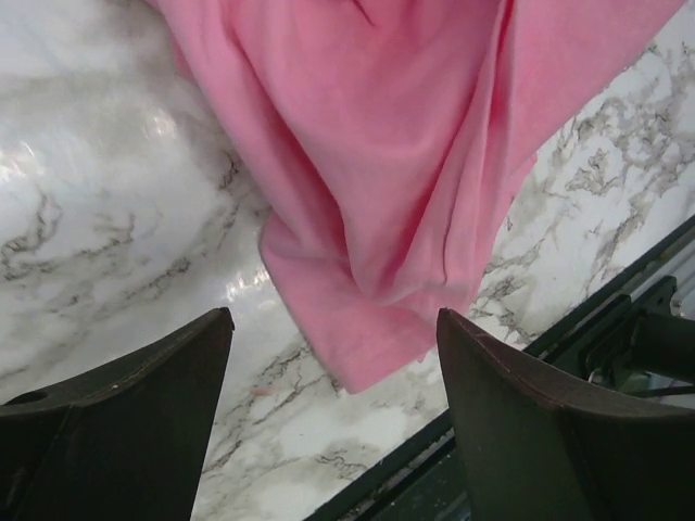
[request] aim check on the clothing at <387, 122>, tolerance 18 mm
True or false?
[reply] false
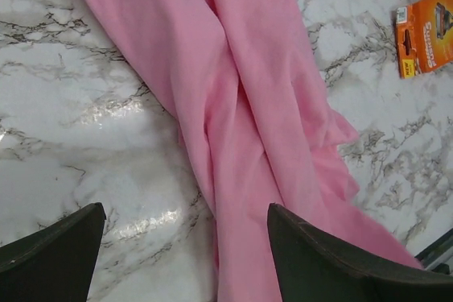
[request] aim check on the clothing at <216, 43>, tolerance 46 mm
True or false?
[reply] true
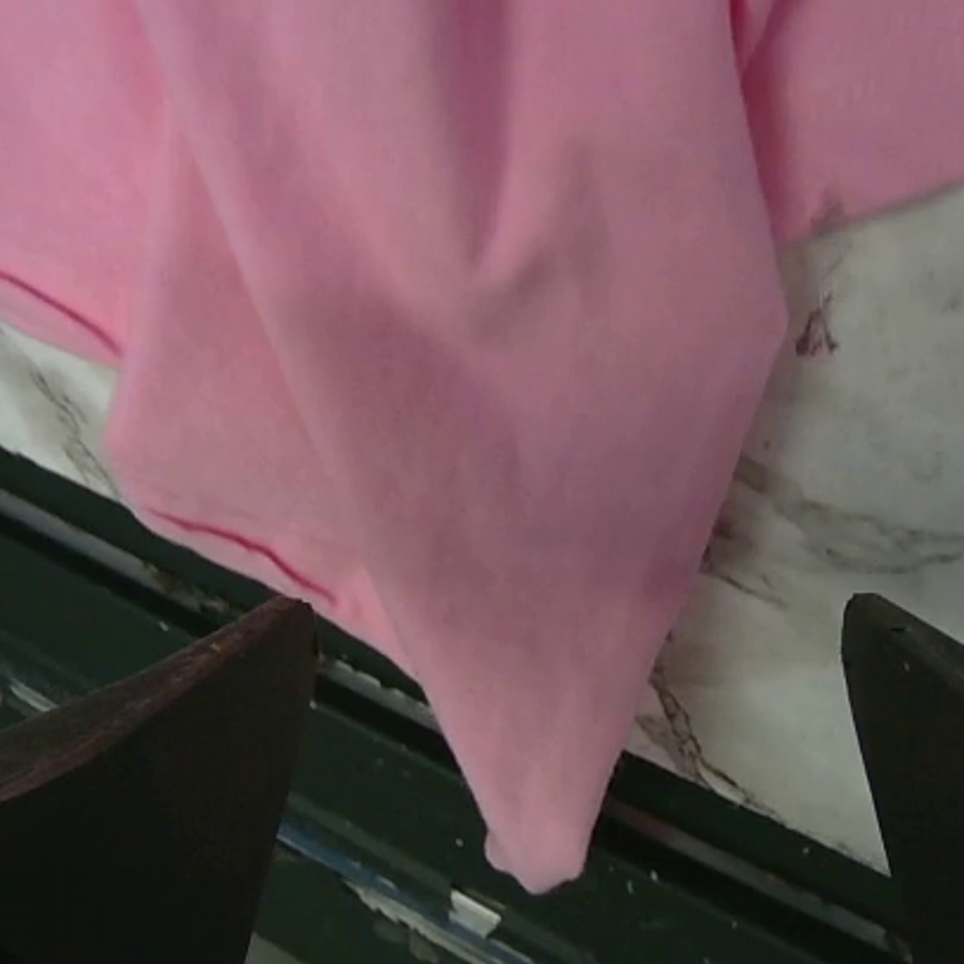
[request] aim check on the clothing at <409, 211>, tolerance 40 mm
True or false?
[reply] false
